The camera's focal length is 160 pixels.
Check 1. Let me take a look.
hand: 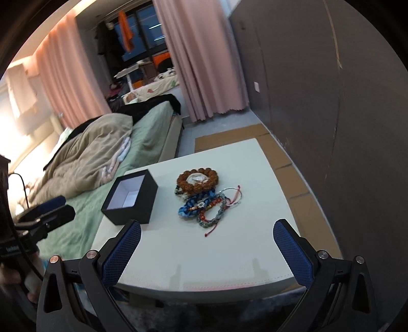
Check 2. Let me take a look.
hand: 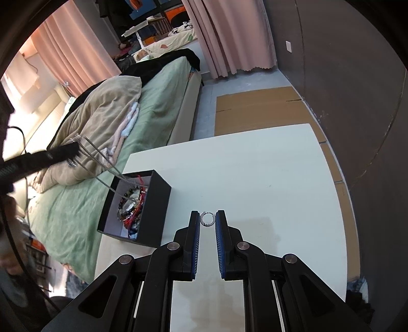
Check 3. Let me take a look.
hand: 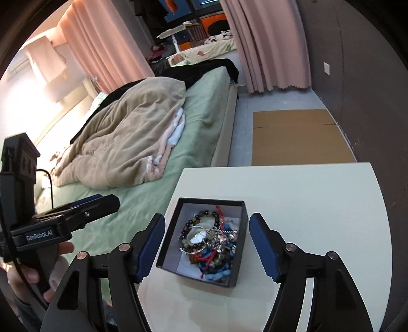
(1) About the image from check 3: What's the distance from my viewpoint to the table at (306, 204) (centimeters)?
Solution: 22.0 centimeters.
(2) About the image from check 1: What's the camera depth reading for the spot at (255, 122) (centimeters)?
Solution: 147.4 centimeters.
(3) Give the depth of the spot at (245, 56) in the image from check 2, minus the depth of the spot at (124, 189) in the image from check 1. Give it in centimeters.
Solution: 77.8 centimeters.
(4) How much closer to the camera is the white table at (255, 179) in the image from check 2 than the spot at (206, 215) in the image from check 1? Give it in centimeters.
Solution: 4.9 centimeters.
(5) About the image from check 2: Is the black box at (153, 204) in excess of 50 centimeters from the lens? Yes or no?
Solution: No.
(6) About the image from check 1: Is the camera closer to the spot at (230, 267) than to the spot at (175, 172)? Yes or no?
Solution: Yes.
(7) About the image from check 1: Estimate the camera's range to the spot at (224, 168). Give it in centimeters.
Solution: 37.1 centimeters.
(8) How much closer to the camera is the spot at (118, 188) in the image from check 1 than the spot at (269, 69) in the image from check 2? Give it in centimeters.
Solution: 94.9 centimeters.
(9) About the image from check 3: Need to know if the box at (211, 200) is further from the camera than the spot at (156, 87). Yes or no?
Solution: No.
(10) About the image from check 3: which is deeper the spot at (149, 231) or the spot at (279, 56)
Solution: The spot at (279, 56).
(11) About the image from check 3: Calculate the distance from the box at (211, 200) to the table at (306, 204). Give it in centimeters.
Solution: 15.9 centimeters.
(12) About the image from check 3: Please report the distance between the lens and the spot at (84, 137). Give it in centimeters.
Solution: 68.2 centimeters.
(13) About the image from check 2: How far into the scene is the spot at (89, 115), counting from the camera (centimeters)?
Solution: 57.9 centimeters.
